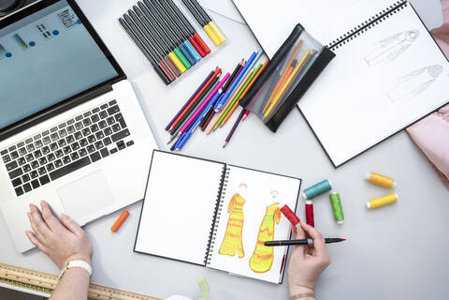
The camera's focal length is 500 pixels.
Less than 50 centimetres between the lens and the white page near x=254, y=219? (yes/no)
no
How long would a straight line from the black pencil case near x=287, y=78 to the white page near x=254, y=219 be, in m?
around 0.290 metres
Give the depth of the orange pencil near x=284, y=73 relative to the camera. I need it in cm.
around 100.1 centimetres
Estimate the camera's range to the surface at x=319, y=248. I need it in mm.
around 949 millimetres
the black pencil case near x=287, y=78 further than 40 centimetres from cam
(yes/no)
yes
